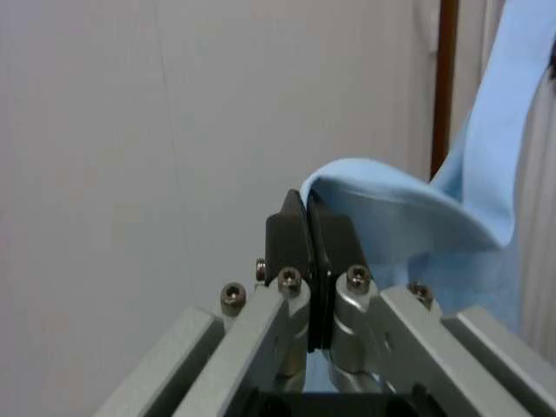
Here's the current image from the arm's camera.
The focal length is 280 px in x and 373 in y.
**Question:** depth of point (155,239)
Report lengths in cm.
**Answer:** around 59.6 centimeters

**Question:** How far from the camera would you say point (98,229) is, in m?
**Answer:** around 0.540 meters

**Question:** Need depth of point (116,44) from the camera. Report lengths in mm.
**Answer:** around 507 millimeters

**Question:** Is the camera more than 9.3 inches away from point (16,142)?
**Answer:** yes

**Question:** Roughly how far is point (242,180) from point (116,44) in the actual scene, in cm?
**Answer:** around 31.7 centimeters

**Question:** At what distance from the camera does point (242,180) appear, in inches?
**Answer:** around 26.4 inches

